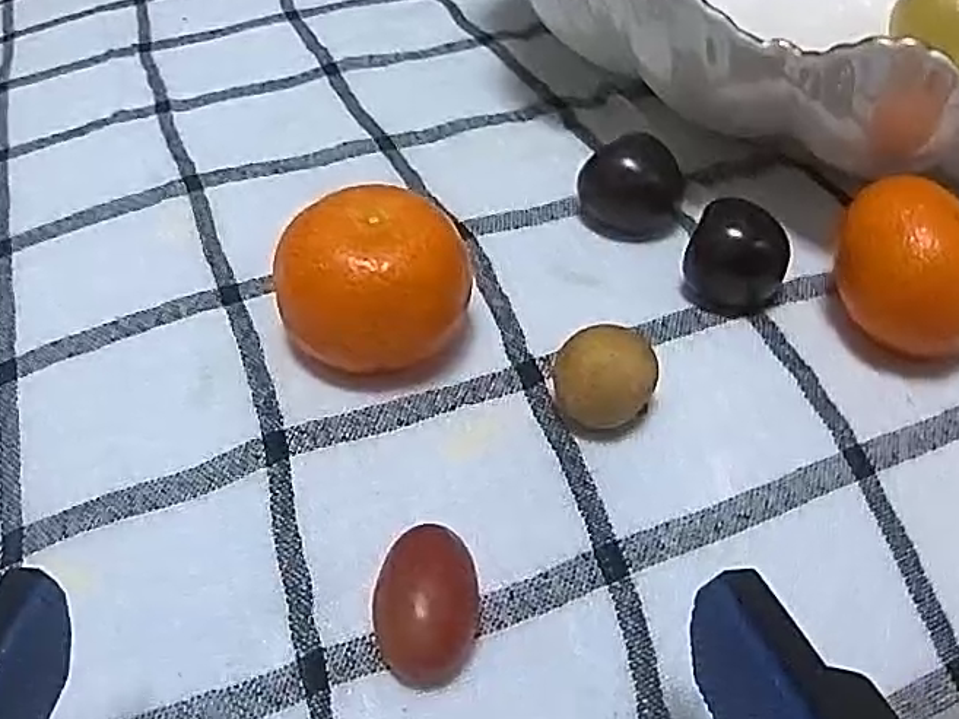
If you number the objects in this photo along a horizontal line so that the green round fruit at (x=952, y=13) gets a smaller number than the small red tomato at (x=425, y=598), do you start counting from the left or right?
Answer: right
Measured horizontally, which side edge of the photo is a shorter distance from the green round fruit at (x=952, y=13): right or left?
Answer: right
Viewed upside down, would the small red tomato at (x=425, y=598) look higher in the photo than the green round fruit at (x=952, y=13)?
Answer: yes
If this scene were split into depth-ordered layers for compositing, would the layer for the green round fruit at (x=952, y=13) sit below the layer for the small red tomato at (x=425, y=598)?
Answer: yes
